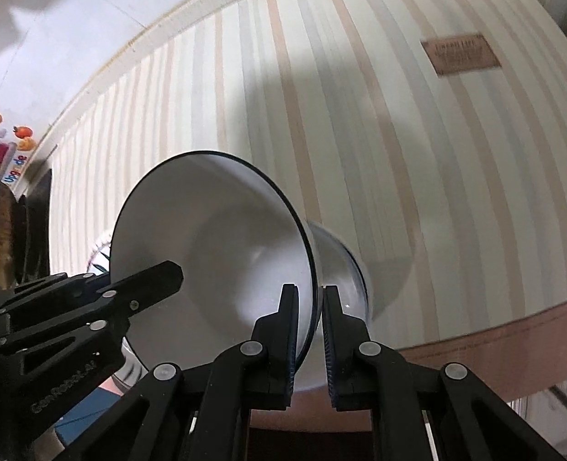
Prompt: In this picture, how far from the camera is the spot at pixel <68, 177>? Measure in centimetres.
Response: approximately 48.2 cm

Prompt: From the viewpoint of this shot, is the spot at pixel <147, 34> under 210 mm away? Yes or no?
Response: no

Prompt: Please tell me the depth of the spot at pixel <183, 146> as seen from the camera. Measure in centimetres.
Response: approximately 33.0 cm

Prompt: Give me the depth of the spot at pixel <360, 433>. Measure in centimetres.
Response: approximately 22.2 cm

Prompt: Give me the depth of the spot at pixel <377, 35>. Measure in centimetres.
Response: approximately 23.9 cm

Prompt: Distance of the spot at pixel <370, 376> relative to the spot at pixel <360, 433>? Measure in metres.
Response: approximately 0.230 m

